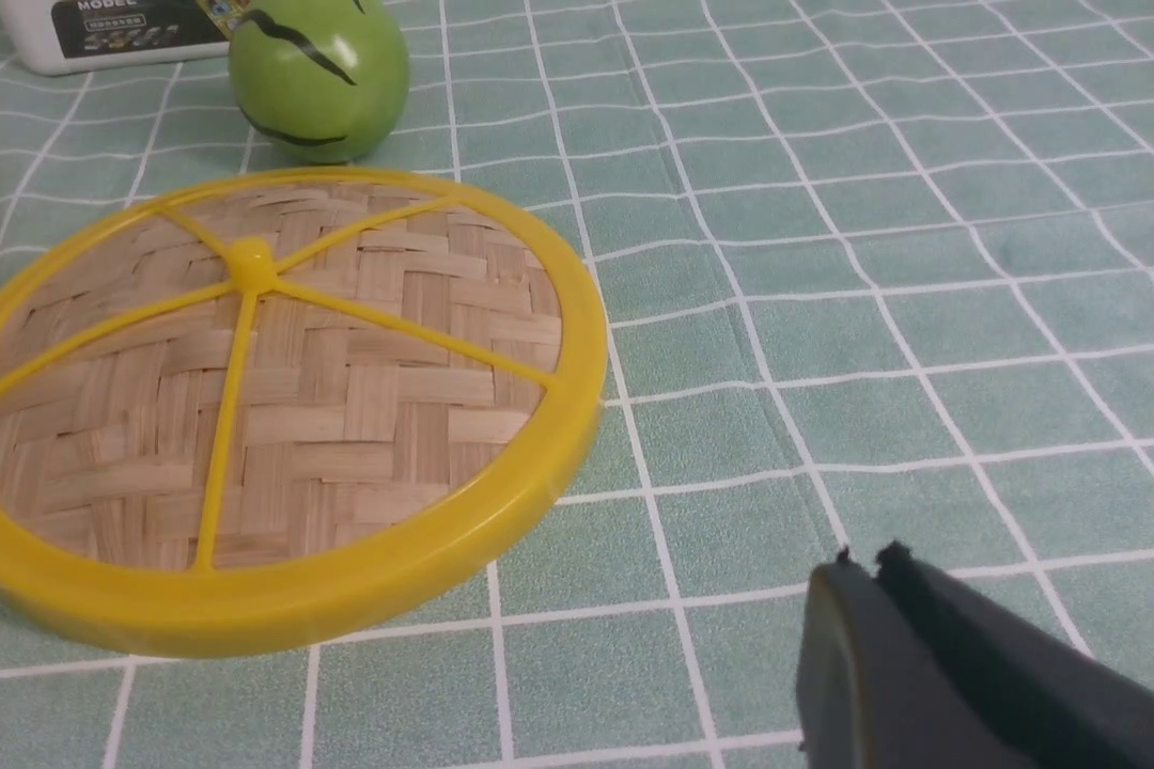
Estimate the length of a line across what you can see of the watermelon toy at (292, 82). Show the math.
Actual size ≈ 7.5 cm
Opposite edges: (230, 82), (408, 82)
Apparent size = 408 - 230 = 178 px
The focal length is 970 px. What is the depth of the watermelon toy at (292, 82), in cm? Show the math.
Depth = focal length * actual size / apparent size = 970 * 7.5 / 178 = 40.9 cm
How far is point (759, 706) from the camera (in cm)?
23.6
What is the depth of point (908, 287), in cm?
34.4
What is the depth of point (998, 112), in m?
0.421
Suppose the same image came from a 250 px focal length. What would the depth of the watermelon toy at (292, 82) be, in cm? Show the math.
Depth = focal length * actual size / apparent size = 250 * 7.5 / 178 = 10.5 cm
